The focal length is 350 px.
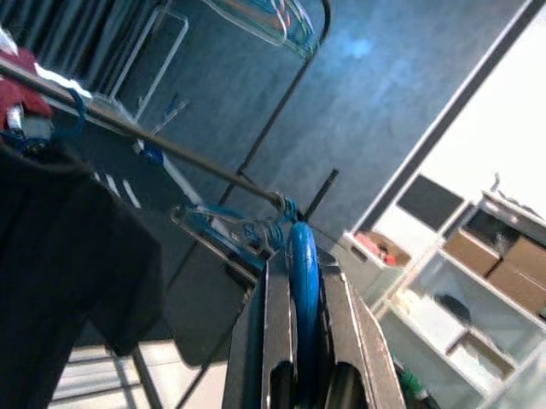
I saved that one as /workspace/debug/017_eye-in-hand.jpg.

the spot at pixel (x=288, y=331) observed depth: 7.1 centimeters
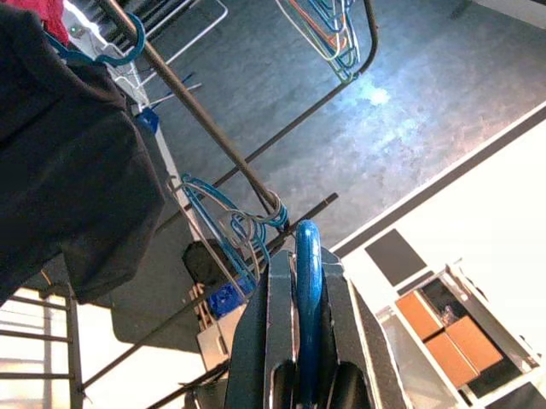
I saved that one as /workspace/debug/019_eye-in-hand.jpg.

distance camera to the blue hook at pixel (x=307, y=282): 8.1 centimeters
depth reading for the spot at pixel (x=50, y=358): 105.1 centimeters
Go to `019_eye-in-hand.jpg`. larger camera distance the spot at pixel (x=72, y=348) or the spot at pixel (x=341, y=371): the spot at pixel (x=72, y=348)
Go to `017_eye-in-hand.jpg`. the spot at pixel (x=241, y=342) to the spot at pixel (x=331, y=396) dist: 2.1 centimeters
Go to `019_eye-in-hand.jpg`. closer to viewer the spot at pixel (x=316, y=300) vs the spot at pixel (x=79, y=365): the spot at pixel (x=316, y=300)
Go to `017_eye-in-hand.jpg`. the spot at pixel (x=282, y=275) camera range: 8.7 centimeters
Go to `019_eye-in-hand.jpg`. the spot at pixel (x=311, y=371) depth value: 7.2 centimeters
